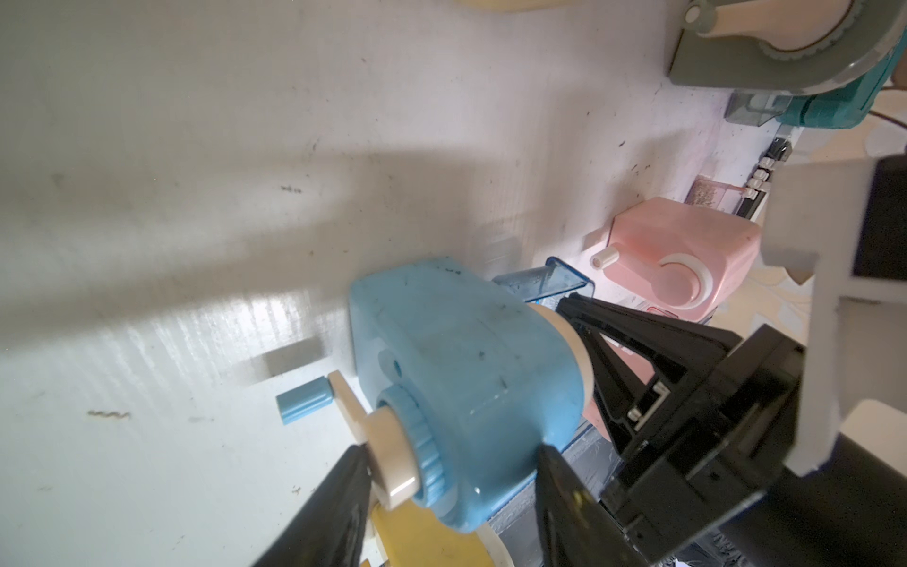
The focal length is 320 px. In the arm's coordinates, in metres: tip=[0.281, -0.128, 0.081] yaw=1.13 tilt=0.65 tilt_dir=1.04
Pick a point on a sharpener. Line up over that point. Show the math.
Sharpener: pixel (466, 372)
Going straight down, the gripper lands at: (452, 461)
Offset right in the picture ≈ 0.009 m
Offset up in the picture ≈ 0.025 m
Picture right, in the arm's axes = (cos(yaw), sin(yaw)) = (cos(1.13), sin(1.13)) = (0.427, 0.904)
Picture up, in the arm's axes = (-sin(yaw), cos(yaw)) = (-0.904, 0.427)
Move = offset right · picture right + offset up · picture up = 0.009 · (0.427, 0.904) + 0.025 · (-0.904, 0.427) = (-0.019, 0.019) m
New position = tip + move = (0.281, -0.128) + (-0.019, 0.019) = (0.262, -0.109) m
Distance to move = √((-0.019)² + 0.019²) = 0.027 m
Lined up already (within 0.02 m)? 0.027 ≥ 0.02, so no
